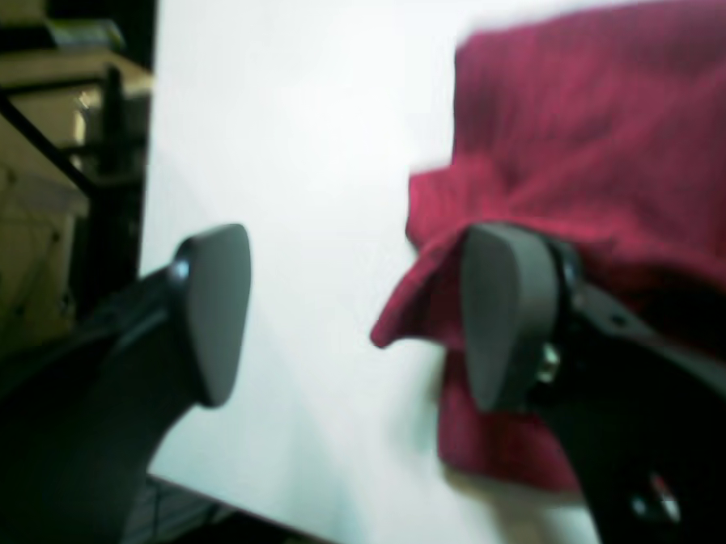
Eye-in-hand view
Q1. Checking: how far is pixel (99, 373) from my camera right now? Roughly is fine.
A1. 7 cm

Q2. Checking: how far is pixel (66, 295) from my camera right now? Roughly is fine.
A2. 102 cm

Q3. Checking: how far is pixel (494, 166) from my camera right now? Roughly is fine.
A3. 16 cm

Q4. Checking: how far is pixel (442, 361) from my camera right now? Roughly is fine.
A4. 18 cm

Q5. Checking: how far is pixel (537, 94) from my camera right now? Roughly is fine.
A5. 15 cm

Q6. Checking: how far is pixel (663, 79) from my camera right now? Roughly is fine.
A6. 14 cm

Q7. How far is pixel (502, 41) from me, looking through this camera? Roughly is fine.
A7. 16 cm

